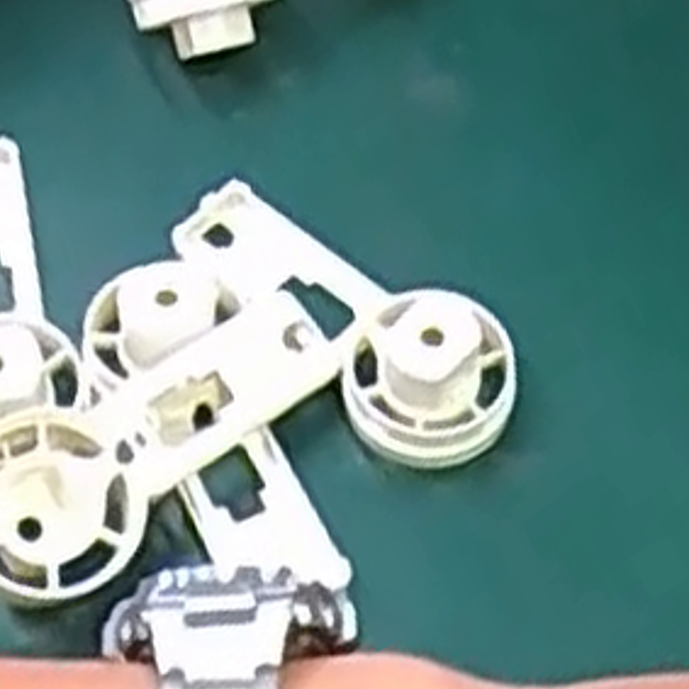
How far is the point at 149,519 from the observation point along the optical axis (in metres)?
0.39

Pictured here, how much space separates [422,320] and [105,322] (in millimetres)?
75

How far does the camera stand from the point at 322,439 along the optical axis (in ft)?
1.36

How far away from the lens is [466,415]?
1.310ft

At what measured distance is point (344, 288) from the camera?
434 millimetres

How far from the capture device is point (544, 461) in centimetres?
41.7

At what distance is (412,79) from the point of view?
469 mm

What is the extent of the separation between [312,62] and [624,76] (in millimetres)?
85

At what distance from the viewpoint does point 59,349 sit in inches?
16.18

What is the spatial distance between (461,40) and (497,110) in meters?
0.03

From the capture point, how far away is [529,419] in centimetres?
42.1

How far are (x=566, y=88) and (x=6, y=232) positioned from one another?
0.488 ft

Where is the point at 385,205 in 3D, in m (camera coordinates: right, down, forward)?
(0.011, -0.036, 0.449)

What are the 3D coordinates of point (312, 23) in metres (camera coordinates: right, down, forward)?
(-0.009, -0.089, 0.481)

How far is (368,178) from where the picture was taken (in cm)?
45.2

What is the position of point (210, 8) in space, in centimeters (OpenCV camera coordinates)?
(-3.5, -8.7, 45.2)
